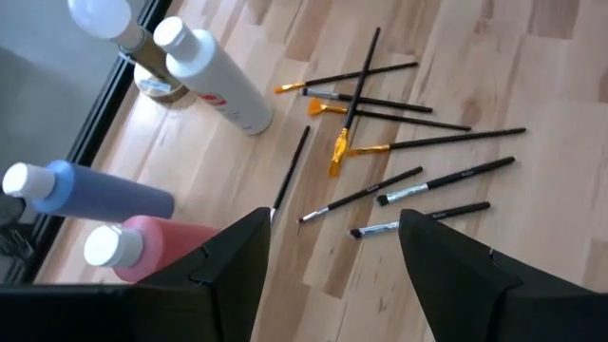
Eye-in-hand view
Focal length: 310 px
### How much is the width of the white-capped bottle near (201, 66)?
Options: 4.4 centimeters | 1.4 centimeters | 2.5 centimeters
4.4 centimeters

### Is it the blue bottle near (70, 190) or the white cap near (115, 243) that's farther from the camera?
Options: the white cap | the blue bottle
the blue bottle

